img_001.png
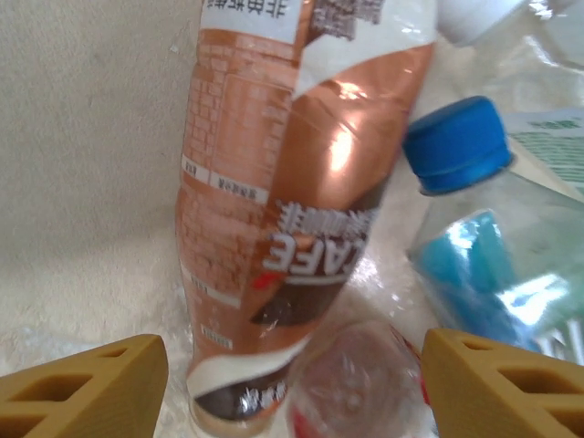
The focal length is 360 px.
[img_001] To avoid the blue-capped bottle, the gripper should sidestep left.
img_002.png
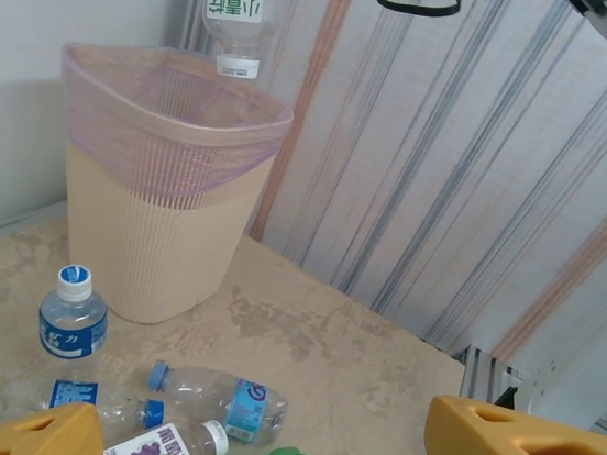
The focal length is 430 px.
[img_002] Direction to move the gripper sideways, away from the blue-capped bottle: right.
